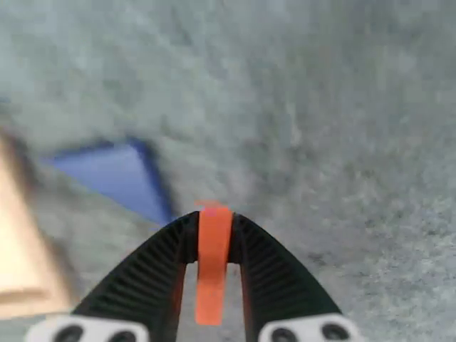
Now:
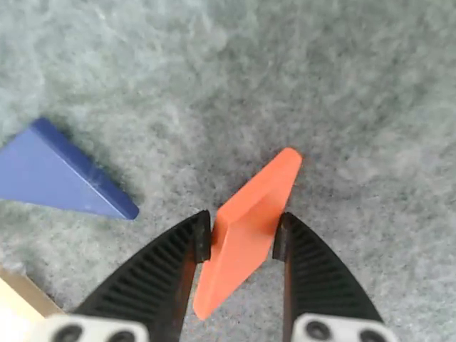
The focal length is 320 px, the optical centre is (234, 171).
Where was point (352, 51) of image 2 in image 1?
[375, 176]
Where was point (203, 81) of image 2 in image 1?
[270, 156]
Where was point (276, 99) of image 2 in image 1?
[314, 186]
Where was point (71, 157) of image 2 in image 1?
[153, 175]
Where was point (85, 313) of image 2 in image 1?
on the gripper
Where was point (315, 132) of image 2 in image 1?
[329, 216]
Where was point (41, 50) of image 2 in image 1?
[164, 90]
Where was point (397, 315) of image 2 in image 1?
out of view
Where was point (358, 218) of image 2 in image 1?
[331, 280]
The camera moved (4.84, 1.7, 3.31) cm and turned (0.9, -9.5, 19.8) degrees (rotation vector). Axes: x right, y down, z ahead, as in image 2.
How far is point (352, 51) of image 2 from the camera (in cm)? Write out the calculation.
Same point in image 1: (375, 176)
Lens distortion: small
With the camera's turn undone = (375, 176) rotated by (-0.9, 9.5, -19.8) degrees = (436, 119)
Parallax in x = 436 − 352 = 84 px
Pixels from centre = 436 − 234 = 202 px
Depth = (focal length × move right − pixels from centre × move ahead) / parallax = (320 × 4.84 − 202 × 3.31) / 84 = (1548.8 − 668.62) / 84 = 880.18 / 84 = 10.5 cm
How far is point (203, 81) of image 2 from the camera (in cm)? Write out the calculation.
Same point in image 1: (270, 156)
Lens distortion: small
With the camera's turn undone = (270, 156) rotated by (-0.9, 9.5, -19.8) degrees = (317, 140)
Parallax in x = 317 − 203 = 114 px
Pixels from centre = 317 − 234 = 83 px
Depth = (focal length × move right − pixels from centre × move ahead) / parallax = (320 × 4.84 − 83 × 3.31) / 114 = (1548.8 − 274.73) / 114 = 1274.07 / 114 = 11.2 cm
